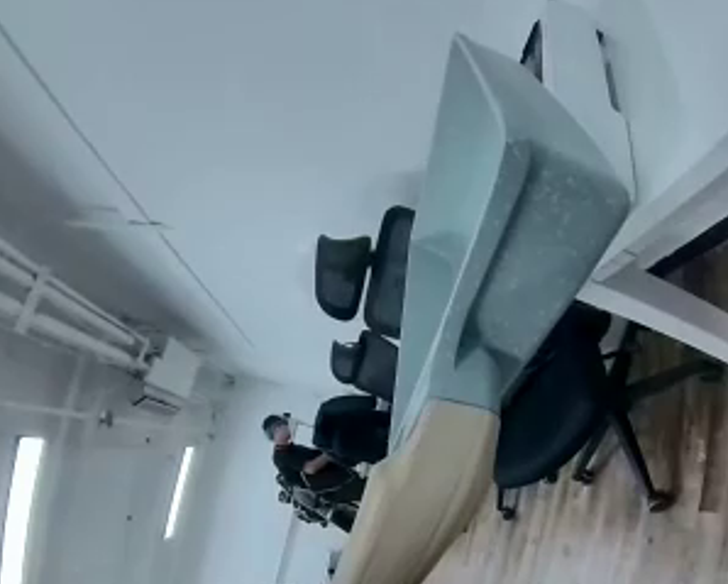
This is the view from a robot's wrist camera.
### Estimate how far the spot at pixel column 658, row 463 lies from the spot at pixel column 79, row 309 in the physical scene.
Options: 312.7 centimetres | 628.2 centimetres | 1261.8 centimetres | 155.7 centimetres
312.7 centimetres

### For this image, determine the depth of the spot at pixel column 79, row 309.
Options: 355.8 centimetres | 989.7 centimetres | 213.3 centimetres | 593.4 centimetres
213.3 centimetres

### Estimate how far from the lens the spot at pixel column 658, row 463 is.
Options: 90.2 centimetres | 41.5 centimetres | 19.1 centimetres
90.2 centimetres

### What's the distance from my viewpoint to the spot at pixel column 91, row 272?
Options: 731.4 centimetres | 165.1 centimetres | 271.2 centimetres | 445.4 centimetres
271.2 centimetres

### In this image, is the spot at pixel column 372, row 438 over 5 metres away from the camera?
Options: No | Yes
No

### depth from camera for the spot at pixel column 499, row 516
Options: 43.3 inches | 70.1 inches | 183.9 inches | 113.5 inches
70.1 inches

